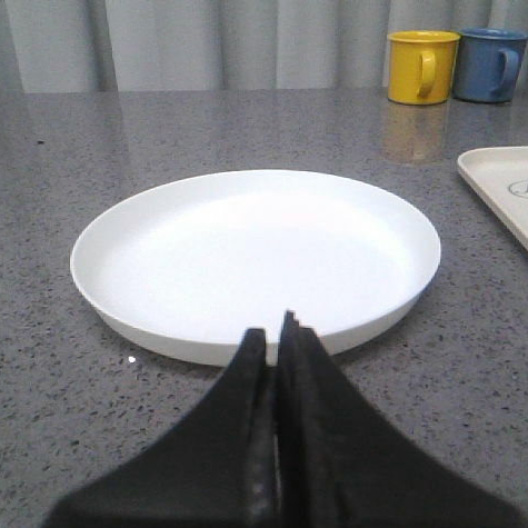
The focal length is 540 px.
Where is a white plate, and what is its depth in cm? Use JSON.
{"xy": [198, 260], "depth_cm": 29.9}
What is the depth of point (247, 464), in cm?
6.7
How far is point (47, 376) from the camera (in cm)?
21.8
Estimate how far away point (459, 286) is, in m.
0.27
